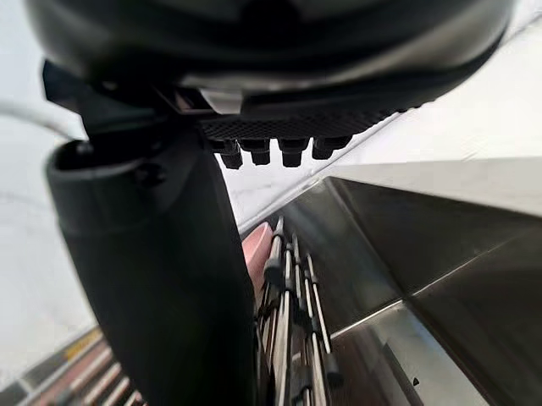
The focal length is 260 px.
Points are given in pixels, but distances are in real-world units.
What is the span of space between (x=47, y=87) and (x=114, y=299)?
42 mm

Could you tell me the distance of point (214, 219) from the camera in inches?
2.46

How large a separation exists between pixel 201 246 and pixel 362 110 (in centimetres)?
4.9

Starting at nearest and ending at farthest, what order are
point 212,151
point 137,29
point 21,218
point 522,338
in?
1. point 137,29
2. point 212,151
3. point 522,338
4. point 21,218

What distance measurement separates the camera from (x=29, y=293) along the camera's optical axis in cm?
58.6

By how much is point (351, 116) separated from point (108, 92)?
5.4 centimetres

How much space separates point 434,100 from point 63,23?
75 mm

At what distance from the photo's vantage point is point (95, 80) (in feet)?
0.158

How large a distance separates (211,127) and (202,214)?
24 mm

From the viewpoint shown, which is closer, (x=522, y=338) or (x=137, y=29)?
(x=137, y=29)

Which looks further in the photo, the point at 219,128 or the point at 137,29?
the point at 219,128

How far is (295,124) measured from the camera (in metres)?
0.070

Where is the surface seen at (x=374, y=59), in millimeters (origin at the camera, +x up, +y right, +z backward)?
(27, 18, -47)

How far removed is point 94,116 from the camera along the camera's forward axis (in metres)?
0.050

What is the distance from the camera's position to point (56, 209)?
0.141 feet

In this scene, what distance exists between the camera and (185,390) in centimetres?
5.9

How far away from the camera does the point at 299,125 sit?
0.071m

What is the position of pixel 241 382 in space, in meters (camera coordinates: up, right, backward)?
(-0.052, -0.010, -0.076)

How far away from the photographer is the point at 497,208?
6.8 centimetres

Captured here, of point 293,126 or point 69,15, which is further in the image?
point 293,126

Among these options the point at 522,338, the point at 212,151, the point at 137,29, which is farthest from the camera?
the point at 522,338

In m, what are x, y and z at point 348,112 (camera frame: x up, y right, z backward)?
(0.023, 0.018, -0.061)

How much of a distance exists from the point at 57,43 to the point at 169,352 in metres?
0.063
